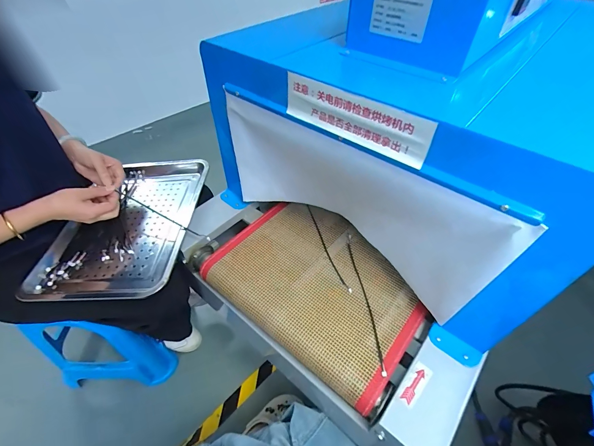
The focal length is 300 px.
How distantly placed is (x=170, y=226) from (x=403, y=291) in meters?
0.511

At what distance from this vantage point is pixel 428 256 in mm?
500

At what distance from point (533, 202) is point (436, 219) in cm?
13.3

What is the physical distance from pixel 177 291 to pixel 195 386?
69.1cm

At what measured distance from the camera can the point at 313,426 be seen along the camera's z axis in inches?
21.92

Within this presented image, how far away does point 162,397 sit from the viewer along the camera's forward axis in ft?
3.712

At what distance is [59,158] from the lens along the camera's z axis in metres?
0.638

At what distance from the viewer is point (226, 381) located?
1126 mm

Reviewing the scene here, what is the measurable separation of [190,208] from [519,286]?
0.627 meters

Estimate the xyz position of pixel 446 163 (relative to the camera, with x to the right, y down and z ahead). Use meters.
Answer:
(0.169, -0.067, 0.343)

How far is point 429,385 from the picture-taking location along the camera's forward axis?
448 mm

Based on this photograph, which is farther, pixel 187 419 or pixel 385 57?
pixel 187 419

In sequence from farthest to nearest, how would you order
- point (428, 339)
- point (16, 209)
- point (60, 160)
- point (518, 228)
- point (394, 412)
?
1. point (60, 160)
2. point (16, 209)
3. point (428, 339)
4. point (394, 412)
5. point (518, 228)

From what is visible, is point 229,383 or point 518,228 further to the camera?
point 229,383

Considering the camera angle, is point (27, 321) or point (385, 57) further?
point (27, 321)

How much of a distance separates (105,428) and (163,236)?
0.903 metres

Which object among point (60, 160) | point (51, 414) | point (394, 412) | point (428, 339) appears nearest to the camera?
point (394, 412)

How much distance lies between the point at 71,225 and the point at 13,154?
0.170m

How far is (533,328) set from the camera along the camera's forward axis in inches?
45.98

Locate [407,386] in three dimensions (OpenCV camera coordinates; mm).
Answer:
(163, 240, 445)

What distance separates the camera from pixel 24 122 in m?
0.587

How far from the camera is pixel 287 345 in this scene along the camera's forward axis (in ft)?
1.763

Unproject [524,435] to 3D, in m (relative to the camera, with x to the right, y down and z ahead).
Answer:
(0.641, 0.598, 0.853)
